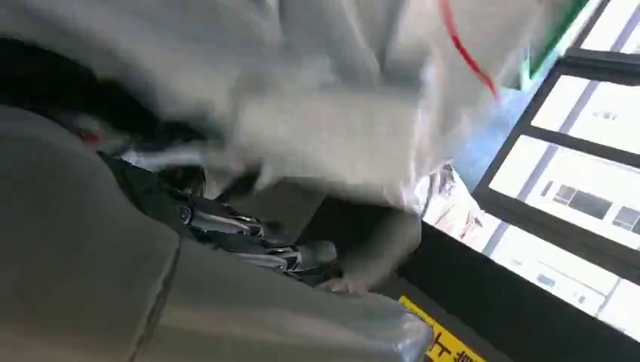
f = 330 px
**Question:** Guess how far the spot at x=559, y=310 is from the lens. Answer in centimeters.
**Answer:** 19.7 cm

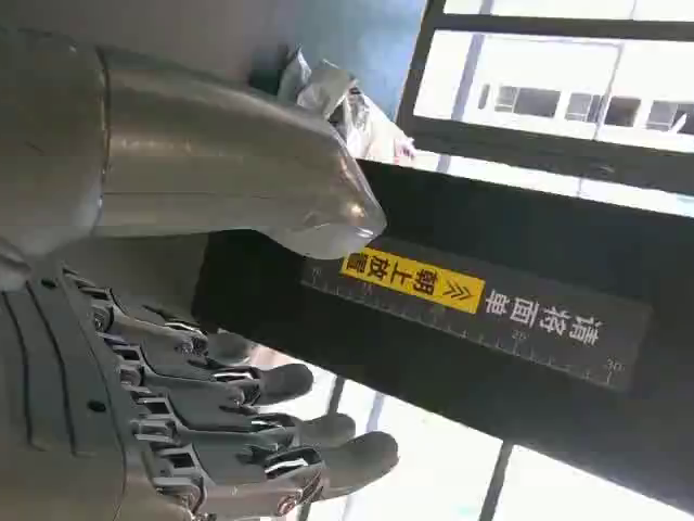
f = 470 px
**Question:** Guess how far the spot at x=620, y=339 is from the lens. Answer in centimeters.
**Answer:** 26.7 cm

